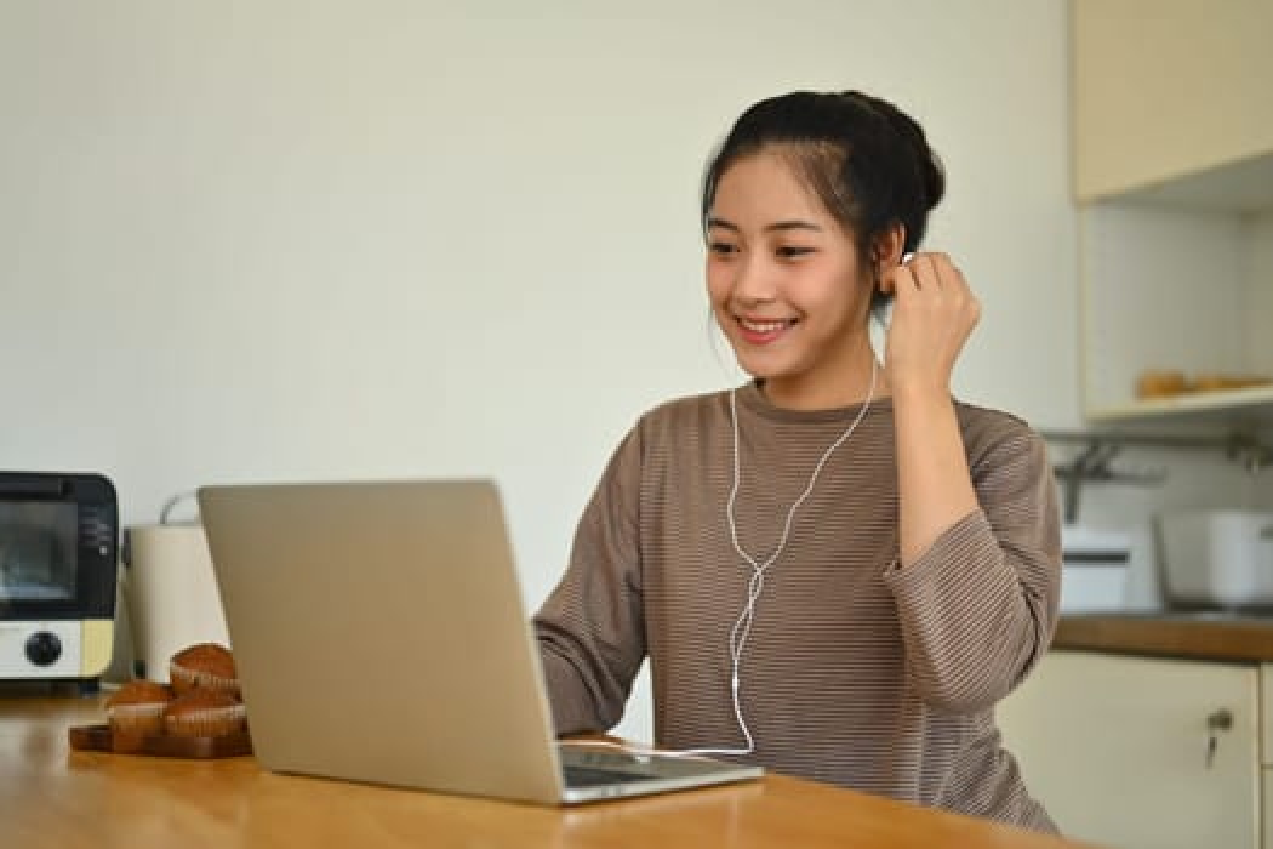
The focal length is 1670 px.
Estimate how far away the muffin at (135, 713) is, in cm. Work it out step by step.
Edge pixels: (106, 702), (170, 701)
Physical size ~ 5.1 cm
Size in the image = sqrt((170 - 106)**2 + (702 - 701)**2) = 64 px
Depth = focal length * physical size / size in the image = 1670 * 5.1 / 64 = 133.1 cm
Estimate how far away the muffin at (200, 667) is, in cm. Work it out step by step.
Edge pixels: (169, 671), (236, 671)
Physical size ~ 5.5 cm
Size in the image = 236 - 169 = 67 px
Depth = focal length * physical size / size in the image = 1670 * 5.5 / 67 = 137.1 cm
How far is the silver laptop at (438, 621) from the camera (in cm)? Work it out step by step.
Edge pixels: (268, 769), (760, 769)
Physical size ~ 30.9 cm
Size in the image = 760 - 268 = 492 px
Depth = focal length * physical size / size in the image = 1670 * 30.9 / 492 = 104.9 cm
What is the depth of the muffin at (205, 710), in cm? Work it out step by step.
Edge pixels: (163, 714), (245, 714)
Physical size ~ 6.3 cm
Size in the image = 245 - 163 = 82 px
Depth = focal length * physical size / size in the image = 1670 * 6.3 / 82 = 128.3 cm
